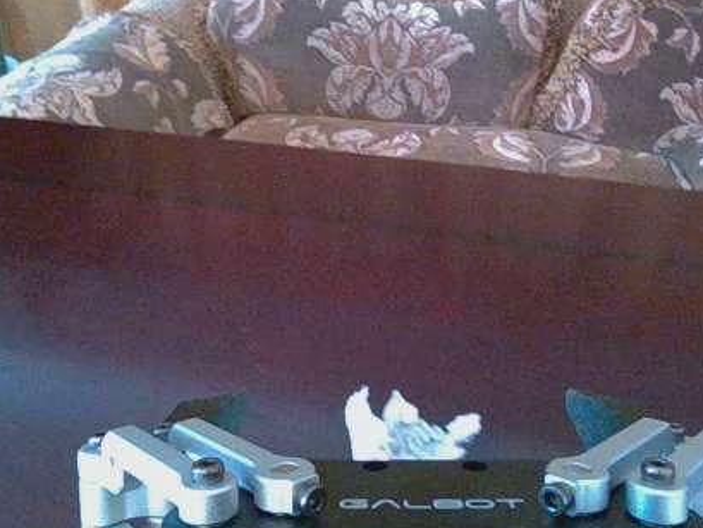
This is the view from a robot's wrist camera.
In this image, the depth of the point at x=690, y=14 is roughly 111.5 cm.
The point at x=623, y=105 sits 118.0 cm from the camera.
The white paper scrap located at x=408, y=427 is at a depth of 24.9 cm.
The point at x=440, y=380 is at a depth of 27.7 cm.
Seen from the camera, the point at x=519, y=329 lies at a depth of 29.7 cm.
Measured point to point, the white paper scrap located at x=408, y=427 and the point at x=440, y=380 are 3.5 cm apart.
